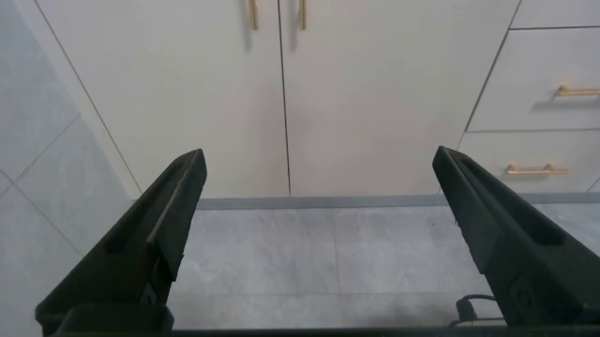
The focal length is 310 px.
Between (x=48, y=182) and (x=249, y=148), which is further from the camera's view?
(x=249, y=148)

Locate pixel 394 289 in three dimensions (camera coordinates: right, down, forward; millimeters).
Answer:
(249, 319, 808)

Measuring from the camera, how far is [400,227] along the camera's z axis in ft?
3.093

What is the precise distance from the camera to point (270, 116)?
686 millimetres

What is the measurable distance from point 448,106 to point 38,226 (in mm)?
853

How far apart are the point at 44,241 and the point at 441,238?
3.172 feet

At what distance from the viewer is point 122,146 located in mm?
729

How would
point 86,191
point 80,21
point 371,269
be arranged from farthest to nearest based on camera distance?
1. point 371,269
2. point 86,191
3. point 80,21

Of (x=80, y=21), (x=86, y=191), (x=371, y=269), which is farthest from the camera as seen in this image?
(x=371, y=269)

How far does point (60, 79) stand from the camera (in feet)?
1.959

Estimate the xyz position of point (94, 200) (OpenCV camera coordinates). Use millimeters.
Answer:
(-478, 71, 695)

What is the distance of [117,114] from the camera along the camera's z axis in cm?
66.6

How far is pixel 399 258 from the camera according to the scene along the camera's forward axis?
86.9 cm

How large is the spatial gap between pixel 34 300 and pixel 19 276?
0.191ft

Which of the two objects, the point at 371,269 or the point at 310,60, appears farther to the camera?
the point at 371,269

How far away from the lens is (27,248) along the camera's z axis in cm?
51.5

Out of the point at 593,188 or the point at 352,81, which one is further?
the point at 593,188

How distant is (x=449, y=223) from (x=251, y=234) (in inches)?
24.22

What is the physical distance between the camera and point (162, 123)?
0.687 meters

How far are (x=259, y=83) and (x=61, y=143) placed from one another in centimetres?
41.3

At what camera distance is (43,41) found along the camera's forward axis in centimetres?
55.0

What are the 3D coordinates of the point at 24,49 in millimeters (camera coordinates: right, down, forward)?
(-482, -212, 523)

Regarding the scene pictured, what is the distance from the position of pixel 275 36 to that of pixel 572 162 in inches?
33.89
